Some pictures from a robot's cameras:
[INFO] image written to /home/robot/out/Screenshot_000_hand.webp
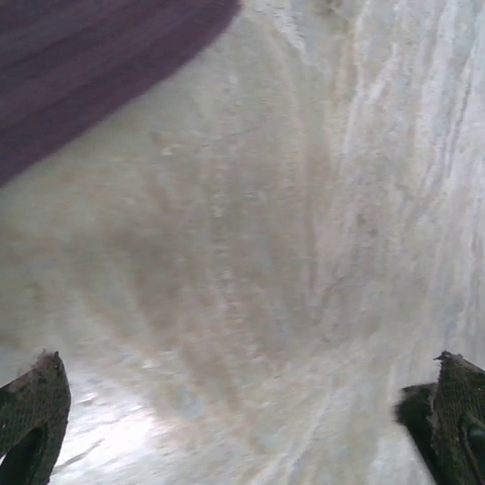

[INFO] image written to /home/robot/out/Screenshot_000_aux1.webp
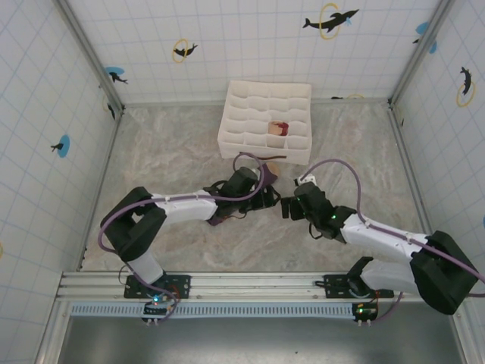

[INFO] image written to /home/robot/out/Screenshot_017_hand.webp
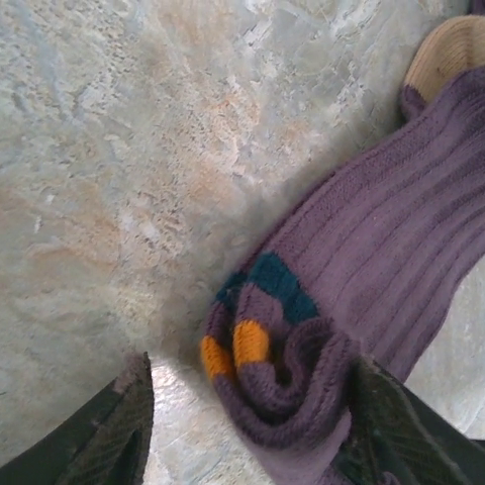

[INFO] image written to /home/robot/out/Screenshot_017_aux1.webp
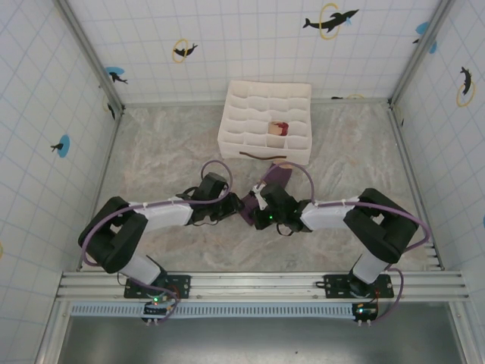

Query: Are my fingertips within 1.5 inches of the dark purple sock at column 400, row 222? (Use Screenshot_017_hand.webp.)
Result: No
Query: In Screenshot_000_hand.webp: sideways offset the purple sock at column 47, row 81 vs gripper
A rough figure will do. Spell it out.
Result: Two inches to the left
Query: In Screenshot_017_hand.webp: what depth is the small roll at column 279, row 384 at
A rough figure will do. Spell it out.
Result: Four inches
